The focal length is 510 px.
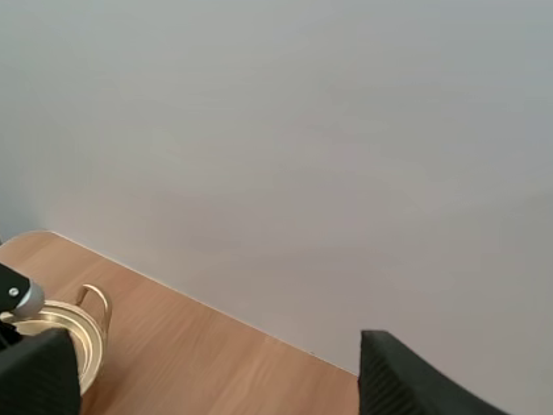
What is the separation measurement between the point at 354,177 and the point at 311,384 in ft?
0.88

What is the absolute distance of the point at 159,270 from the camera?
2.258 ft

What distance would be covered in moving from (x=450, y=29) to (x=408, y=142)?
0.09 metres

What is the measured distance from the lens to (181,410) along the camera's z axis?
1.808ft

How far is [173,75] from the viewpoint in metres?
0.49

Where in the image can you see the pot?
(74, 337)

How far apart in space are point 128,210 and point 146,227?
0.105 feet

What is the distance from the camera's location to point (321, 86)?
420mm

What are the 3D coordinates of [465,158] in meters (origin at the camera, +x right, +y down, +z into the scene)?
(0.146, -0.038, 0.393)

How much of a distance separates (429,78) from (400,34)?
38mm

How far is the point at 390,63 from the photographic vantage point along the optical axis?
382mm

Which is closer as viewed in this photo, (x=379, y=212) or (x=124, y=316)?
(x=379, y=212)

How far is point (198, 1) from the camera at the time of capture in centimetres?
43.3

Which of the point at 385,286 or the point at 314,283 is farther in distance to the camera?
the point at 314,283

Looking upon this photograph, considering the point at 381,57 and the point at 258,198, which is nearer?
the point at 381,57

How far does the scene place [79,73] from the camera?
553mm

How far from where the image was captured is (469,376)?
51.1cm

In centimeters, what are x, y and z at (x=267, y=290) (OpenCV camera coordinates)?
(-1.0, 9.7, 59.8)
